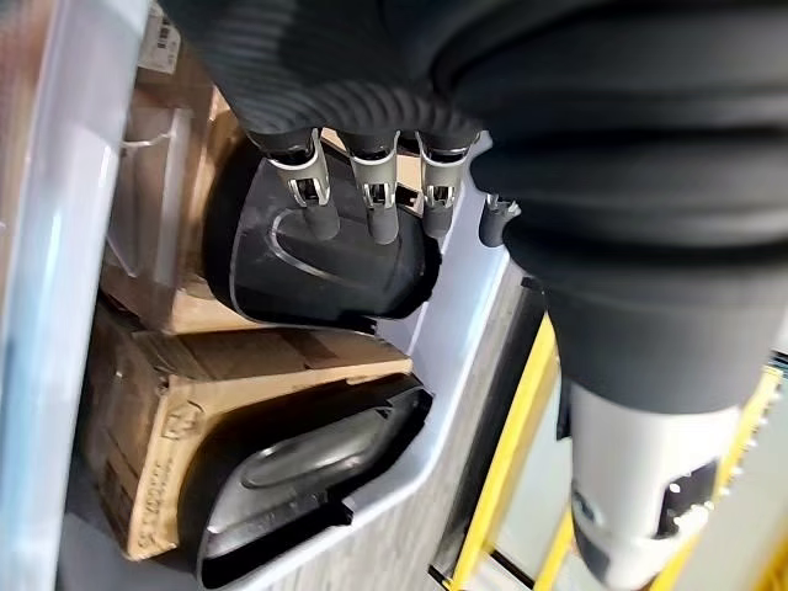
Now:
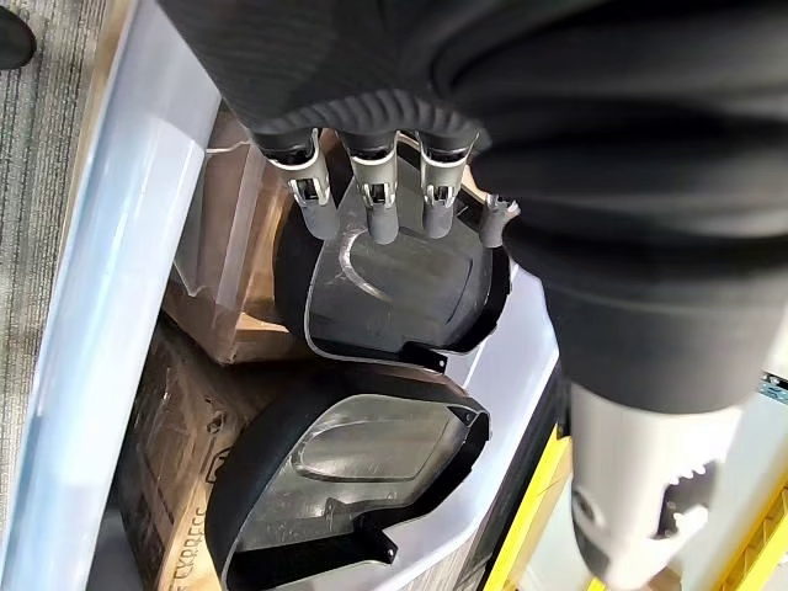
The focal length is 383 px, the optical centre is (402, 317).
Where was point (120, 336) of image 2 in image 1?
[64, 306]
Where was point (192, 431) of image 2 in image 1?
[145, 399]
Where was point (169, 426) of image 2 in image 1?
[125, 398]
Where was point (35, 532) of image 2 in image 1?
[10, 473]
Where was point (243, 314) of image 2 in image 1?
[179, 291]
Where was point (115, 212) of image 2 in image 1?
[48, 206]
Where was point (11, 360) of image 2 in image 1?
out of view
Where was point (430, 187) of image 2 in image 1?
on the gripper
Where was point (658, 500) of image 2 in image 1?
on the gripper
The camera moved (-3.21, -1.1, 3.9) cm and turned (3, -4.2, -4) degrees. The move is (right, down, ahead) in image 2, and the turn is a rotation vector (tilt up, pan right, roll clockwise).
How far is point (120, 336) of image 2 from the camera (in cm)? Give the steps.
In image 1: (64, 306)
Lens distortion: small
With the camera's turn undone = (64, 306) rotated by (-3, 4.2, 4) degrees = (112, 305)
Shift in y = 305 − 336 = -31 px
Pixels from centre = 305 − 317 = -12 px
Depth = (focal length × move down − pixels from centre × move ahead) / shift = (383 × (-1.1) − (-12) × 3.9) / (-31) = (-421.3 − (-46.8)) / (-31) = -374.5 / (-31) = 12.1 cm
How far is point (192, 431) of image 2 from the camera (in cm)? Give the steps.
In image 1: (145, 399)
Lens distortion: small
With the camera's turn undone = (145, 399) rotated by (-3, 4.2, 4) degrees = (176, 399)
Shift in y = 399 − 431 = -32 px
Pixels from centre = 399 − 317 = 82 px
Depth = (focal length × move down − pixels from centre × move ahead) / shift = (383 × (-1.1) − 82 × 3.9) / (-32) = (-421.3 − 319.8) / (-32) = -741.1 / (-32) = 23.2 cm
